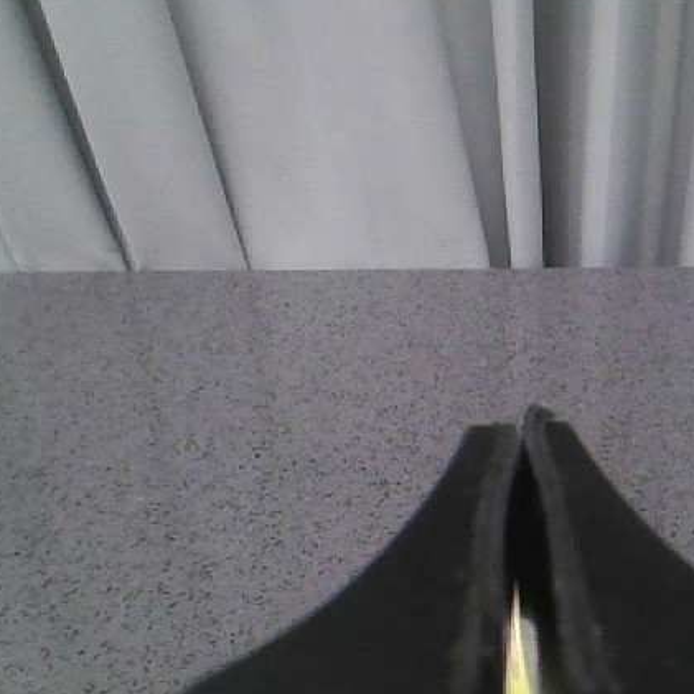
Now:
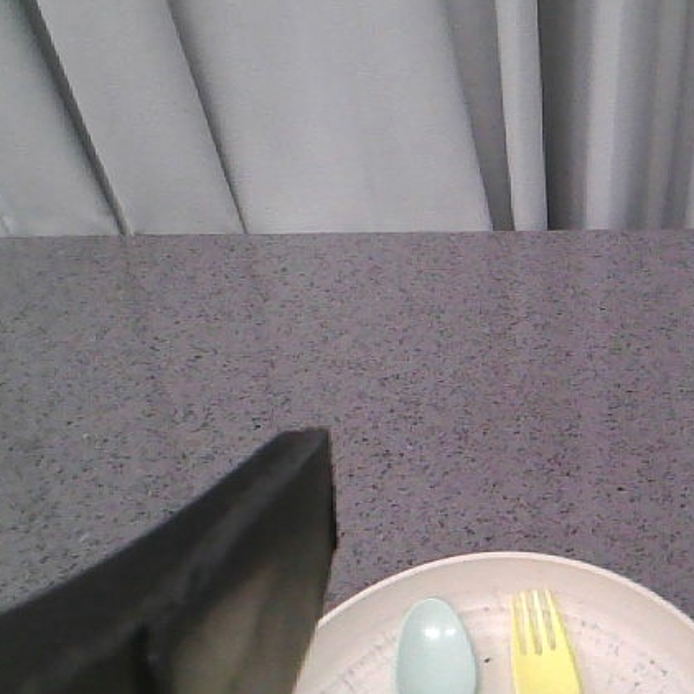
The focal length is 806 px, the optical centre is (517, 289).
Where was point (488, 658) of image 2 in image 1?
hidden
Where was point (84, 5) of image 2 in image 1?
[100, 49]
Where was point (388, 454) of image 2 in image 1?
[385, 482]
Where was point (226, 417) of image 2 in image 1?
[227, 447]
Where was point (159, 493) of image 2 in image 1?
[159, 520]
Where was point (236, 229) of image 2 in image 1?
[239, 265]
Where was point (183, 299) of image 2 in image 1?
[187, 332]
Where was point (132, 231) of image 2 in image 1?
[138, 267]
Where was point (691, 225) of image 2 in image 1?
[685, 260]
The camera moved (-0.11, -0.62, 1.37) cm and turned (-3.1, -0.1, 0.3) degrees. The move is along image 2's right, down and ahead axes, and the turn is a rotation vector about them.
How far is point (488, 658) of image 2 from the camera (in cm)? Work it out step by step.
Same point in image 1: hidden, so can't triangulate
Estimated depth: about 33.6 cm
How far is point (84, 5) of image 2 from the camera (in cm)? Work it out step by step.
Same point in image 1: (100, 49)
Lens distortion: small
Without the rotation = (100, 49) rotated by (3.1, 0.1, -0.3) degrees = (93, 3)
Shift in x = 93 - 84 = 9 px, too small to triangulate
Estimated depth: about 52.7 cm
